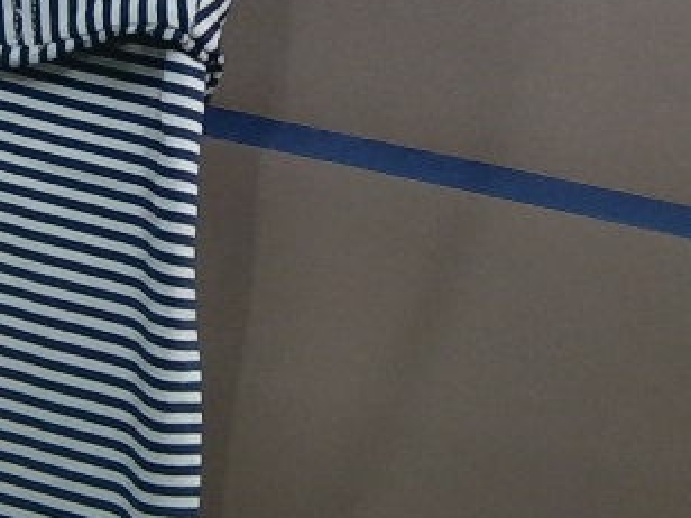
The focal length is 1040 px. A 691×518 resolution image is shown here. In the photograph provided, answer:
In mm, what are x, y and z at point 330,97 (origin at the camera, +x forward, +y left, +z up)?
(331, 5, 52)

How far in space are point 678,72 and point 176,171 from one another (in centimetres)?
16.4

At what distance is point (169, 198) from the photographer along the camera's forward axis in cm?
31.3

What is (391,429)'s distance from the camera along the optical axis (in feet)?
1.097

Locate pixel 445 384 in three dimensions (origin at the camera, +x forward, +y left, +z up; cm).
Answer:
(33.5, -3.1, -3.9)

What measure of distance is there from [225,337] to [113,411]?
41 mm

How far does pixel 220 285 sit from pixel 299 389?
0.041 meters

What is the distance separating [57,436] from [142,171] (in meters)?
0.085

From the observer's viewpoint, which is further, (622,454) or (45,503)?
(622,454)

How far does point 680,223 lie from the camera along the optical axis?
0.339 m

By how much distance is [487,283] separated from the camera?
13.21 inches

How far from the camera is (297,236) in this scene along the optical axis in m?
0.331

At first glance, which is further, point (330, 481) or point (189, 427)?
point (330, 481)

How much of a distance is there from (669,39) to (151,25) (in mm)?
166

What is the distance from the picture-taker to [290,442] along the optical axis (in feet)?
1.091

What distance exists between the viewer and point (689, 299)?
34.0 cm

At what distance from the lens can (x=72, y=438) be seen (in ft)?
1.040

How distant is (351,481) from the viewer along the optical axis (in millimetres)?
334

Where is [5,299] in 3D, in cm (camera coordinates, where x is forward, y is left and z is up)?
(31.5, 10.5, -1.3)

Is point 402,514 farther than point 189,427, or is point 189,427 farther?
point 402,514

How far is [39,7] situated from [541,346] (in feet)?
0.625
